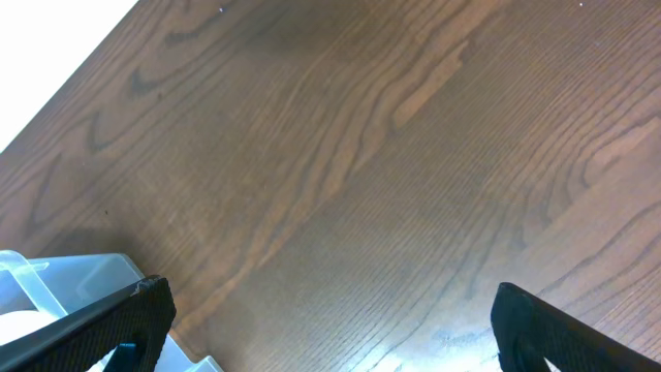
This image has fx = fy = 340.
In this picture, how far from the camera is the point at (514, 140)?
I'd say 13.7in.
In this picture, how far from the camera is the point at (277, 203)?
I'd say 15.0in.
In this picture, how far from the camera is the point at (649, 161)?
I'd say 13.0in.
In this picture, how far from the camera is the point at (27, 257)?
I'd say 16.6in.
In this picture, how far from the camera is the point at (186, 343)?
I'd say 15.3in.
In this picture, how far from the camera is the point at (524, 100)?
I'd say 13.7in.
